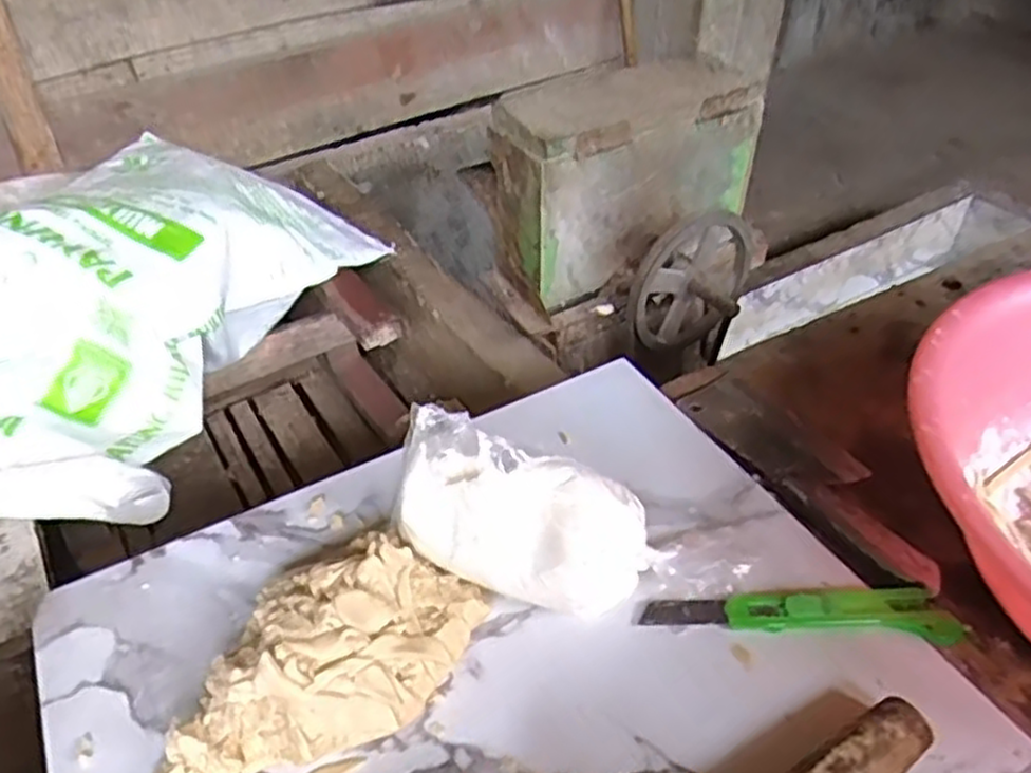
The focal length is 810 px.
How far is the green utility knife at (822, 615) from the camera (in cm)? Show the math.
Edges: (644, 607), (967, 629)
Physical span across the view: about 20.8 cm
Span in the image = sqrt((967 - 644)^2 + (629 - 607)^2) = 324 px
Depth = focal length * physical span / span in the image = 810 * 20.8 / 324 = 52.0 cm
